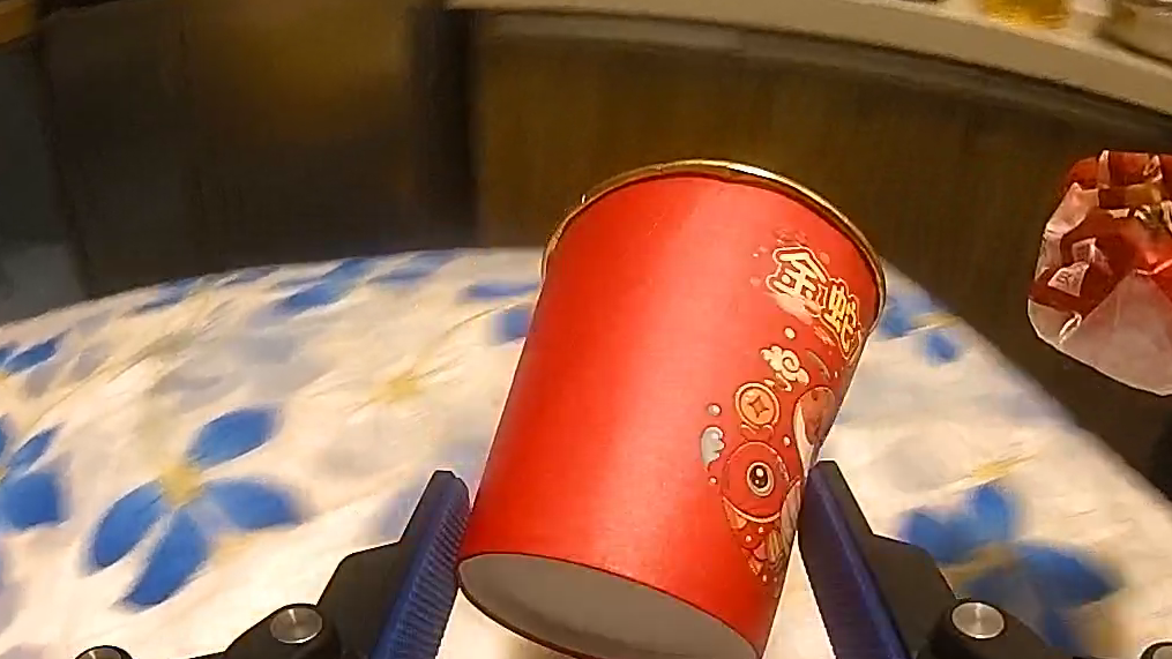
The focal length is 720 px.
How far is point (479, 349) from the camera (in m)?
0.352
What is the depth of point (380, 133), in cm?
77.1
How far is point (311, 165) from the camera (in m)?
0.801
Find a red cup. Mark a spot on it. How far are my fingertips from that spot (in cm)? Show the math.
Where the fingertips would meet: at (632, 498), depth ≈ 13.1 cm
Red cup: at (711, 304), depth ≈ 11.5 cm
Ahead = object depth − fingertip depth = 11.5 − 13.1 = -1.6 cm
Right of the fingertips ≈ 1.3 cm
Down from the fingertips ≈ -3.6 cm
Distance = √(ahead² + right² + down²) = √((-1.6)² + 1.3² + (-3.6)²) = 4.1 cm
